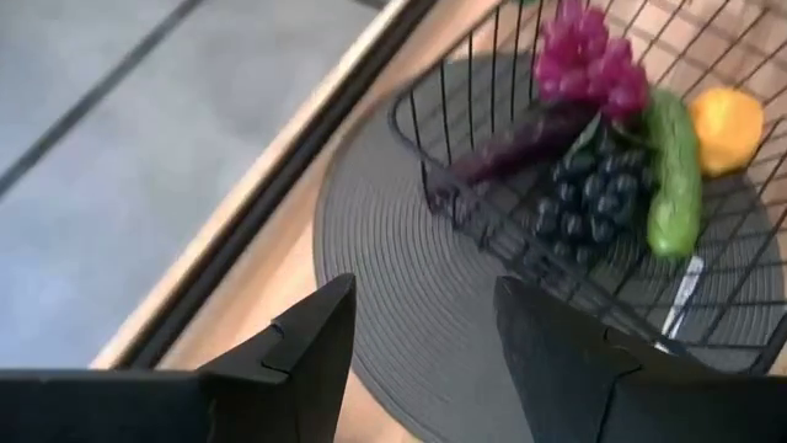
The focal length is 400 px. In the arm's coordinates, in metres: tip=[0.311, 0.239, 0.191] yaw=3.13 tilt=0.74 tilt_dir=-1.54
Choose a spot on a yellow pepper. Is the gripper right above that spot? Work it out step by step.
Yellow pepper: at (728, 116)
Going straight down, the gripper lands at: (424, 354)
Gap right in the picture: about 0.234 m
Gap up in the picture: about 0.164 m
Picture right, in the arm's axes = (cos(yaw), sin(yaw)) = (cos(3.13), sin(3.13)) = (-1.000, 0.012)
Picture up, in the arm's axes = (-sin(yaw), cos(yaw)) = (-0.012, -1.000)
Move = gap right * picture right + gap up * picture up = 0.234 * (-1.000, 0.012) + 0.164 * (-0.012, -1.000) = (-0.236, -0.161) m
New position = tip + move = (0.311, 0.239) + (-0.236, -0.161) = (0.075, 0.078) m
Length of the move = sqrt((-0.236)^2 + (-0.161)^2) = 0.286 m
Lined up (within 0.02 m)? 0.286 >= 0.02, so no
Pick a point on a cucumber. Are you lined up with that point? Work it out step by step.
Cucumber: at (676, 203)
Going straight down, the gripper lands at: (424, 354)
Gap right in the picture: about 0.181 m
Gap up in the picture: about 0.095 m
Picture right, in the arm's axes = (cos(yaw), sin(yaw)) = (cos(3.13), sin(3.13)) = (-1.000, 0.012)
Picture up, in the arm's axes = (-sin(yaw), cos(yaw)) = (-0.012, -1.000)
Move = gap right * picture right + gap up * picture up = 0.181 * (-1.000, 0.012) + 0.095 * (-0.012, -1.000) = (-0.182, -0.093) m
New position = tip + move = (0.311, 0.239) + (-0.182, -0.093) = (0.129, 0.146) m
Length of the move = sqrt((-0.182)^2 + (-0.093)^2) = 0.204 m
Lined up (within 0.02 m)? 0.204 >= 0.02, so no
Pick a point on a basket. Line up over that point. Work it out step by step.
Basket: at (703, 307)
Going straight down, the gripper lands at: (424, 354)
Gap right in the picture: about 0.212 m
Gap up in the picture: about 0.030 m
Picture right, in the arm's axes = (cos(yaw), sin(yaw)) = (cos(3.13), sin(3.13)) = (-1.000, 0.012)
Picture up, in the arm's axes = (-sin(yaw), cos(yaw)) = (-0.012, -1.000)
Move = gap right * picture right + gap up * picture up = 0.212 * (-1.000, 0.012) + 0.030 * (-0.012, -1.000) = (-0.212, -0.027) m
New position = tip + move = (0.311, 0.239) + (-0.212, -0.027) = (0.099, 0.212) m
Length of the move = sqrt((-0.212)^2 + (-0.027)^2) = 0.214 m
Lined up before the move (within 0.02 m)? 0.214 >= 0.02, so no
